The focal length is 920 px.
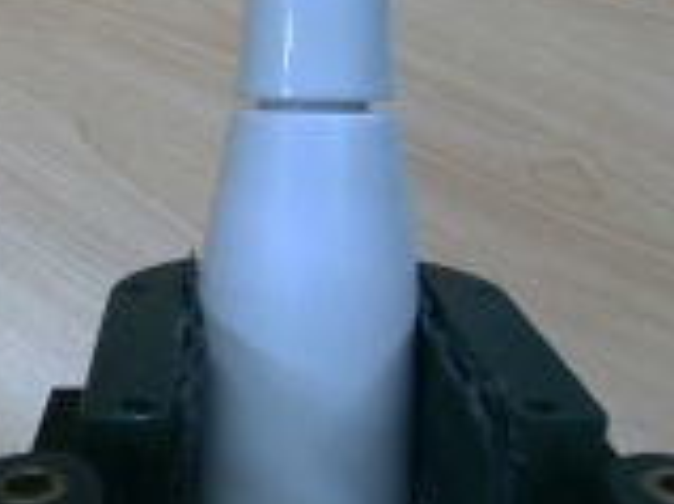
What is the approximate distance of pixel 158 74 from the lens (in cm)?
27.5

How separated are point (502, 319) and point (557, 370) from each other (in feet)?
0.035

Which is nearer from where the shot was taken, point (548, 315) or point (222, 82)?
point (548, 315)

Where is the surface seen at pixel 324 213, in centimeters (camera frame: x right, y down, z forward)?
(-0.1, -0.4, 8.7)

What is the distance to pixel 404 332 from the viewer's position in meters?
0.093

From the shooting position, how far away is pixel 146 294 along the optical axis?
3.69 inches

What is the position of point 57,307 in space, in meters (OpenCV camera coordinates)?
(-0.076, 0.015, 0.242)

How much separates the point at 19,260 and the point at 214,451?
173 mm

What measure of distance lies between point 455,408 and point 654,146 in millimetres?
213

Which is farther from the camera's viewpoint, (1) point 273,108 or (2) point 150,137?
(2) point 150,137

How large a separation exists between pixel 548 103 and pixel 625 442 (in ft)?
0.330

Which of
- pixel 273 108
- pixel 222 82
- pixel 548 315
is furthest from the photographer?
pixel 222 82

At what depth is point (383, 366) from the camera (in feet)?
0.297

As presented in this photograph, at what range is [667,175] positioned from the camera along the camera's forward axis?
10.75 inches

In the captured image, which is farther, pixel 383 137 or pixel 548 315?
pixel 548 315

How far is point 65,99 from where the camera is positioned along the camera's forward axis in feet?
0.882

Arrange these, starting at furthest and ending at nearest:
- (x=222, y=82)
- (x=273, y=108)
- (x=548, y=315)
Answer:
(x=222, y=82) > (x=548, y=315) > (x=273, y=108)

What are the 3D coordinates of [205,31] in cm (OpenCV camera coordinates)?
(-4.1, -6.8, 28.3)

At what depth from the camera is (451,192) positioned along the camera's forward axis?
26.6cm

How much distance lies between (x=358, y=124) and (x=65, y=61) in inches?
8.27

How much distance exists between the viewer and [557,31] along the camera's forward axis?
0.291 metres

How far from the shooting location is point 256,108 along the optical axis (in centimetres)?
9.0

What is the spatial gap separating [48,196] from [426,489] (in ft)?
0.623
